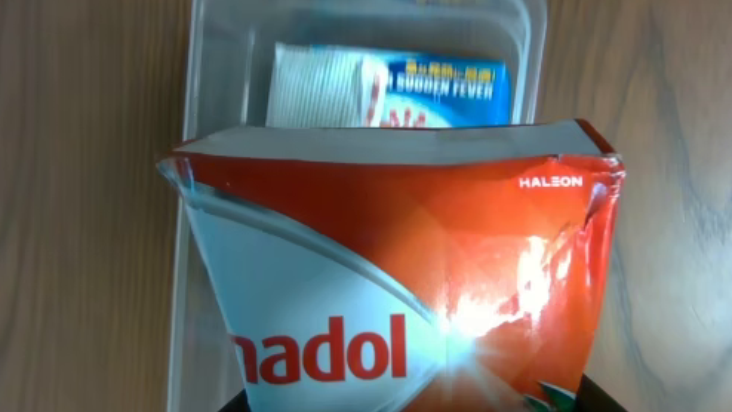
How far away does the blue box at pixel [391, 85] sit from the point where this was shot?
The blue box at pixel [391, 85] has a depth from the camera of 22.3 cm.
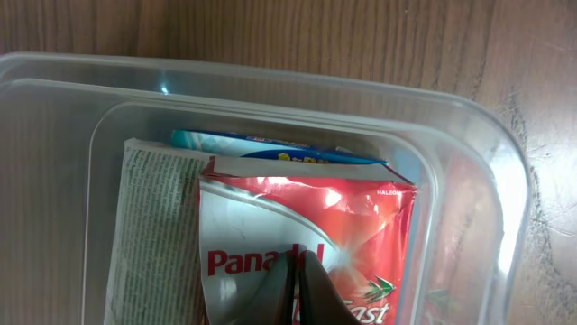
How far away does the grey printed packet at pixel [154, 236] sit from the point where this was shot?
The grey printed packet at pixel [154, 236] has a depth from the camera of 11.3 cm.
